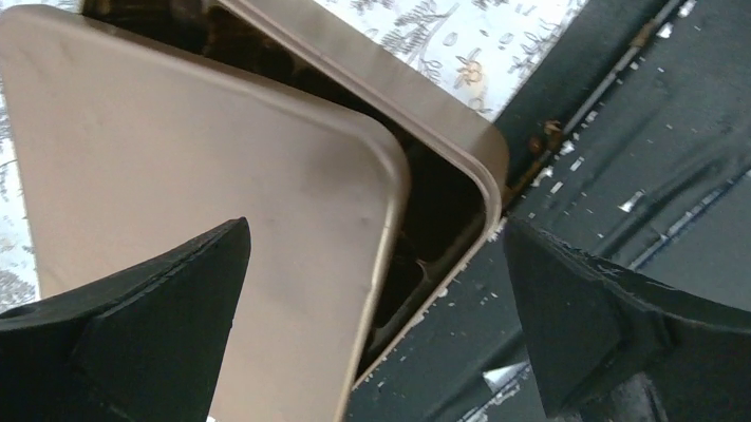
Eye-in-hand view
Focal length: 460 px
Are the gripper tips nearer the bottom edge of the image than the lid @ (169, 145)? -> Yes.
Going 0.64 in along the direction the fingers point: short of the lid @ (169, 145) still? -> Yes.
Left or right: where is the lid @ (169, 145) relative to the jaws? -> Left.
